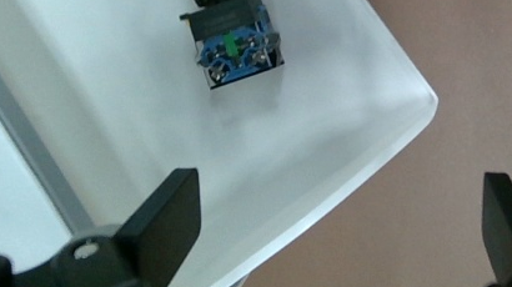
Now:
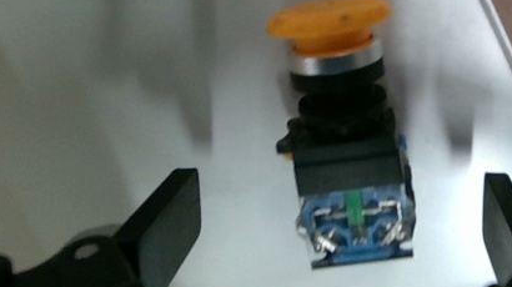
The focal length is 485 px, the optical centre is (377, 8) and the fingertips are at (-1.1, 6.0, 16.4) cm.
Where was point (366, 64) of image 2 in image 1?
out of view
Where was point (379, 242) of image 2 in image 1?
[249, 64]
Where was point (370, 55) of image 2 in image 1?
out of view
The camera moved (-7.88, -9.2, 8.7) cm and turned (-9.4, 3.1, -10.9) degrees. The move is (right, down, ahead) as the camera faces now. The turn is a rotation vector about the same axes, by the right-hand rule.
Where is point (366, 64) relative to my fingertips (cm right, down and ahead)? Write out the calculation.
In image 1: out of view, so can't triangulate
Estimated depth ≈ 14.9 cm
Right of the camera = (x − centre x) × depth ÷ focal length = (366 − 377) × 14.9 ÷ 485 = -0.3 cm
Down from the camera = (y − centre y) × depth ÷ focal length = (64 − 8) × 14.9 ÷ 485 = 1.7 cm
From the fingertips = (right, down, depth) − fingertips = (-0.3, 1.7, 14.9) − (-1.1, 6.0, 16.4) = (0.8, -4.3, -1.5) cm
Between the fingers? no
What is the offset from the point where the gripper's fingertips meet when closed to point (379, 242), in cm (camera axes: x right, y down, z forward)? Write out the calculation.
In image 1: (249, 64)
Lens distortion: small
Without the rotation = (249, 64) rotated by (9.4, -3.1, 10.9) degrees = (220, -43)
Disparity in y = -43 − 242 = -285 px
Pixels from centre = -43 − 8 = -51 px
Depth = (focal length × move down − pixels from centre × move ahead) ÷ disparity = (485 × (-9.2) − (-51) × 8.7) ÷ (-285) = (-4462 − (-443.7)) ÷ (-285) = -4018.3 ÷ (-285) = 14.1 cm
Right of the camera = (x − centre x) × depth ÷ focal length = (379 − 377) × 14.1 ÷ 485 = 0.1 cm
Down from the camera = (y − centre y) × depth ÷ focal length = (242 − 8) × 14.1 ÷ 485 = 6.8 cm
From the fingertips = (right, down, depth) − fingertips = (0.1, 6.8, 14.1) − (-1.1, 6.0, 16.4) = (1.2, 0.8, -2.3) cm
Between the fingers? yes
